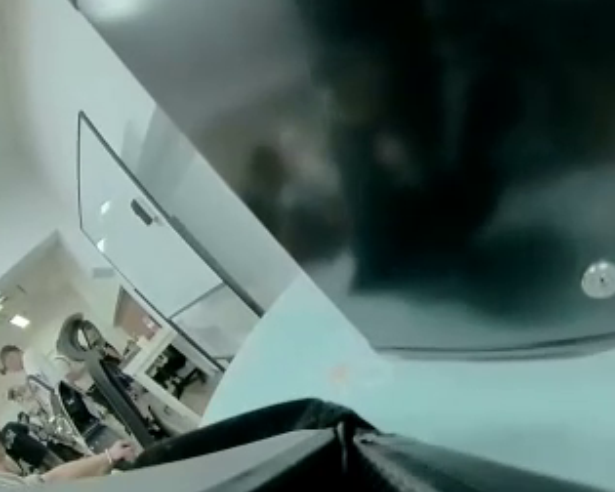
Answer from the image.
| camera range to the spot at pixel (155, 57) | 18 centimeters |
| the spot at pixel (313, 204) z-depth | 19 centimeters |
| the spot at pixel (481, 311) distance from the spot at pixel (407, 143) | 11 centimeters |
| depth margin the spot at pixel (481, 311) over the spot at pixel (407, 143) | 3 centimeters |
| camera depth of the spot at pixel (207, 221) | 152 centimeters |
